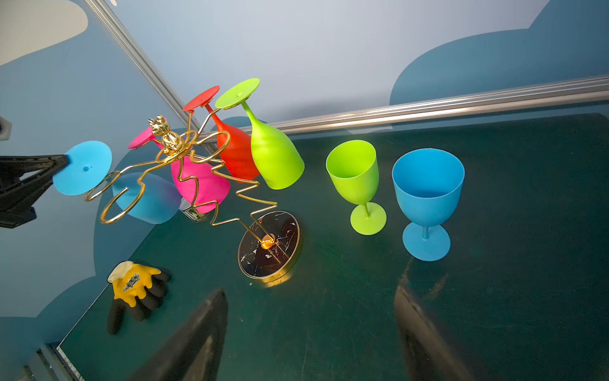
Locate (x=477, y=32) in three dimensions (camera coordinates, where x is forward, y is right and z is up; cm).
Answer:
(40.8, 32.7, 25.1)

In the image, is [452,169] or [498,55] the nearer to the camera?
[452,169]

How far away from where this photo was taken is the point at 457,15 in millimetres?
400

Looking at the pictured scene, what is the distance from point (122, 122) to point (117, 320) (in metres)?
0.549

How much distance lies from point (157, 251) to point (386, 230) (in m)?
0.659

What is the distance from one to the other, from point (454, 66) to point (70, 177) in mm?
691

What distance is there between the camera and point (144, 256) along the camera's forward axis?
654mm

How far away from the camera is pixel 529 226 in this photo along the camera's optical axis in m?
0.333

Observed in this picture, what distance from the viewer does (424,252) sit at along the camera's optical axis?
365 mm

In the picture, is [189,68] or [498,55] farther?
[189,68]

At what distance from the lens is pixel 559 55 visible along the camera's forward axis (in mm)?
390

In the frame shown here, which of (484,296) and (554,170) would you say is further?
(554,170)

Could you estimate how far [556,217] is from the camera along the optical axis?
329 millimetres

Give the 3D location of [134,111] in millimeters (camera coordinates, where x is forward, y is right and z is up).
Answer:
(738, -592, 202)

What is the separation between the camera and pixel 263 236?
49.9cm

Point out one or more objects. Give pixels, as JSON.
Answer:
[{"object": "blue bowl", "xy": [148, 197]}]

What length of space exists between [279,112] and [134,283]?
1.965 ft

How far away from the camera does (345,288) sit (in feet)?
1.236
